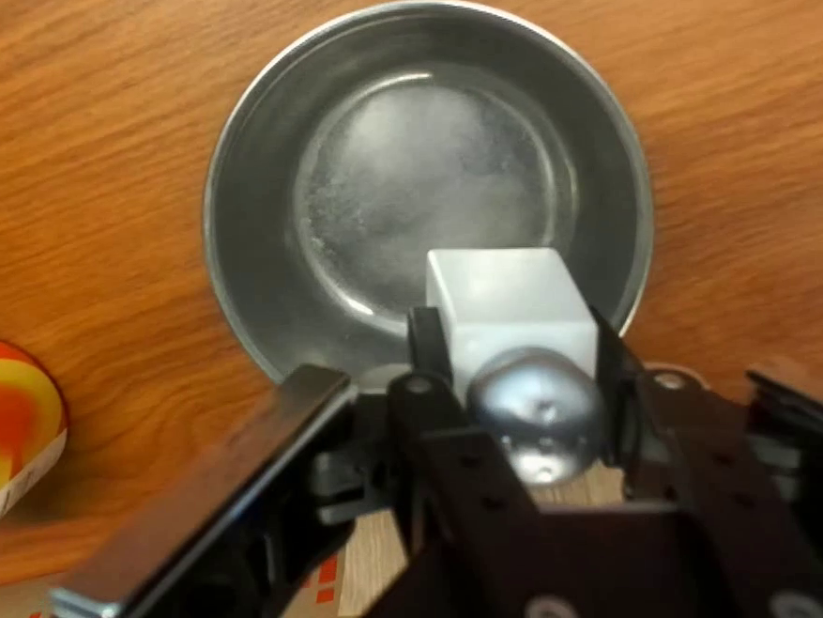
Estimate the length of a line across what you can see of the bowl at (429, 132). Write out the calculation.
Physical size ~ 12.5 cm
Opposite edges: (203, 218), (639, 144)
Size in pixels = sqrt((639 - 203)**2 + (218 - 144)**2) = 442 px
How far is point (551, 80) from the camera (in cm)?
19.8
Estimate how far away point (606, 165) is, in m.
0.20
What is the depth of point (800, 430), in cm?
11.7
